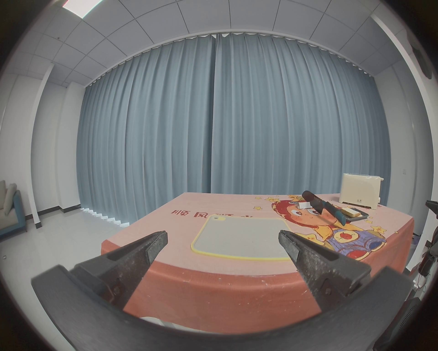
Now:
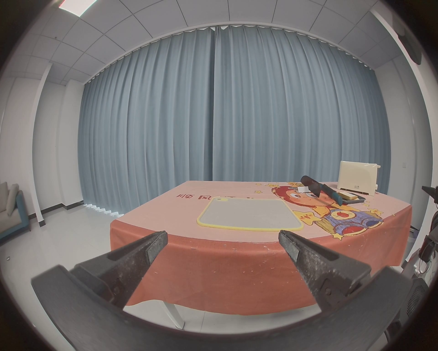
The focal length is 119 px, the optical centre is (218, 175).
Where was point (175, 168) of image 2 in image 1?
[172, 176]
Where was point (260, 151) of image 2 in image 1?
[260, 160]
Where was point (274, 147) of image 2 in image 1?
[274, 157]
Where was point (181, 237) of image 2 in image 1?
[173, 266]
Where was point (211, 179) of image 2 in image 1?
[209, 189]
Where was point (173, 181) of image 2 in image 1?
[171, 190]
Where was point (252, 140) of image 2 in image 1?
[252, 149]
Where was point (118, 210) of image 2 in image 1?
[115, 216]
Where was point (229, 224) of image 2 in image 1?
[226, 252]
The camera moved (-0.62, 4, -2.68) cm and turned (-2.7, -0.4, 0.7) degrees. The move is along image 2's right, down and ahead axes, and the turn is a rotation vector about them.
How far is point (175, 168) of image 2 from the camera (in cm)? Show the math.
Same point in image 1: (172, 176)
Lens distortion: small
Corrected for the turn = (172, 176) rotated by (2.7, 0.4, -0.7) degrees = (173, 171)
Disparity in y = 171 - 168 = 3 px, too small to triangulate
Estimated depth ~ 134.5 cm
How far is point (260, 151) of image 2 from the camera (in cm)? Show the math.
Same point in image 1: (260, 160)
Lens distortion: small
Corrected for the turn = (260, 160) rotated by (2.7, 0.4, -0.7) degrees = (261, 154)
Disparity in y = 154 - 151 = 3 px, too small to triangulate
Estimated depth ~ 118.0 cm
